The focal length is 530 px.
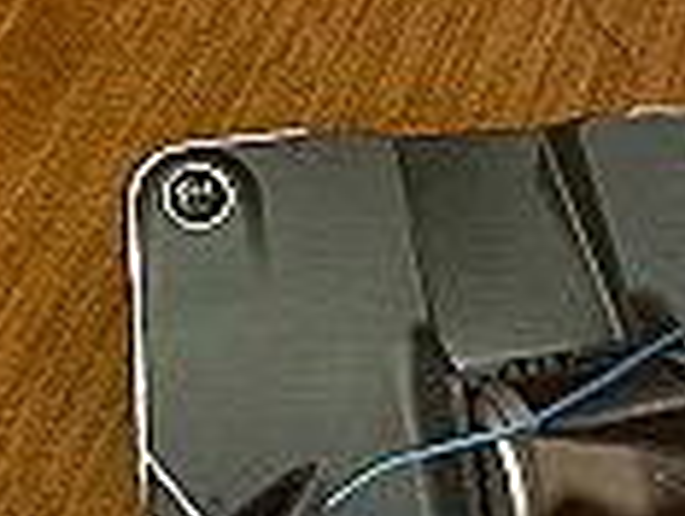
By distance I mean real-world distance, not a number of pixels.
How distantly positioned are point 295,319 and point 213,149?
16.2 centimetres

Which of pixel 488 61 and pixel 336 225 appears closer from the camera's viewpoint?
pixel 336 225

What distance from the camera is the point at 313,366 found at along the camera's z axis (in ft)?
1.405

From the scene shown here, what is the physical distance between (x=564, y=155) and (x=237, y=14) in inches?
20.42

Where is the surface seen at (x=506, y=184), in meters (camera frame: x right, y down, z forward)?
(0.163, -0.073, 0.513)

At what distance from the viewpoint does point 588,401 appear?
33.9 cm

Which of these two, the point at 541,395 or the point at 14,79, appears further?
the point at 14,79

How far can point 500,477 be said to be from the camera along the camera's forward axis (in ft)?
1.077

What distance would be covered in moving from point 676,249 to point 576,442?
29.4cm

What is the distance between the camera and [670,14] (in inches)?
34.79

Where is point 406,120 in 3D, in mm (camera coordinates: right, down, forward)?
(99, -210, 805)

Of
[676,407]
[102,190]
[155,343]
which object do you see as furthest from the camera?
[102,190]

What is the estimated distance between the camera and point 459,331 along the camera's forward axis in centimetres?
48.2

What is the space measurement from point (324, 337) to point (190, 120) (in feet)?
1.492

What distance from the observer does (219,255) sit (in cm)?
44.7

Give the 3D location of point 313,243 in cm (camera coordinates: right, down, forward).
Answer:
(-2.4, -1.2, 45.7)

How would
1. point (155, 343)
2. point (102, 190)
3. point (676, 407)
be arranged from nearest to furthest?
point (676, 407) → point (155, 343) → point (102, 190)

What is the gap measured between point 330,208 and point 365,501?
242 mm

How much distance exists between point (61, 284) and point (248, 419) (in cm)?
41.1

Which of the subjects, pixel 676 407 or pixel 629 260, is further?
pixel 629 260

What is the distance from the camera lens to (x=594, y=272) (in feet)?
1.618

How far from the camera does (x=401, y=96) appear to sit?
0.805 m

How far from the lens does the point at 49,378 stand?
2.232ft
